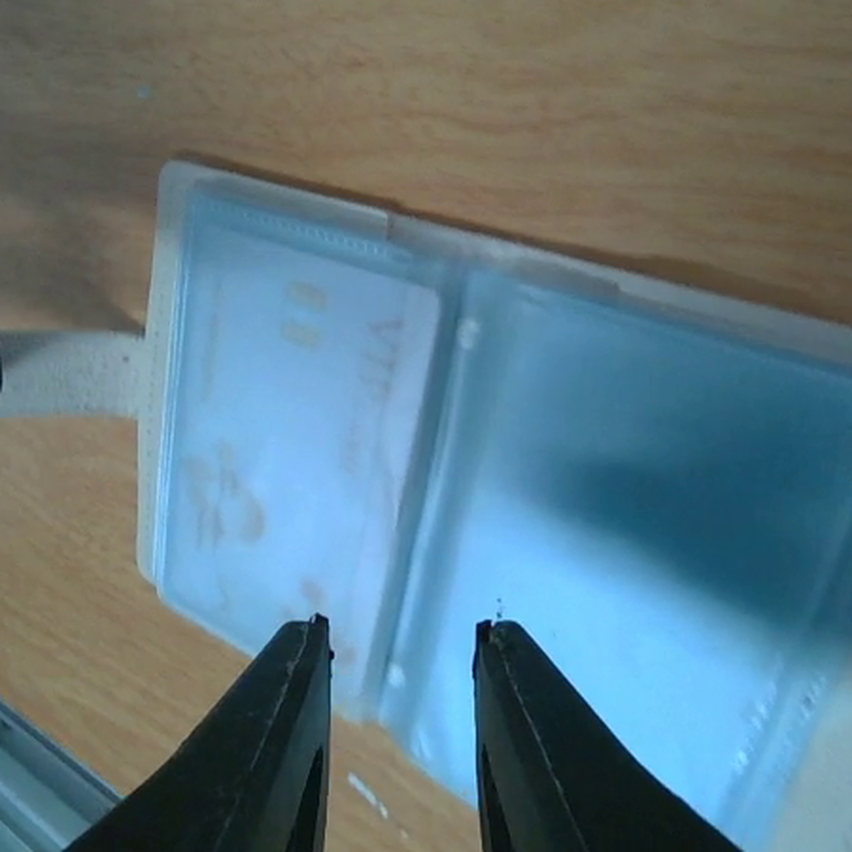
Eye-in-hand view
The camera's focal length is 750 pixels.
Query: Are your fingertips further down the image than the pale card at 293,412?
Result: Yep
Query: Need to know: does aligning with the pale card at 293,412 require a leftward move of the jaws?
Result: Yep
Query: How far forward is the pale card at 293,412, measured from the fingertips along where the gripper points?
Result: About 6 centimeters
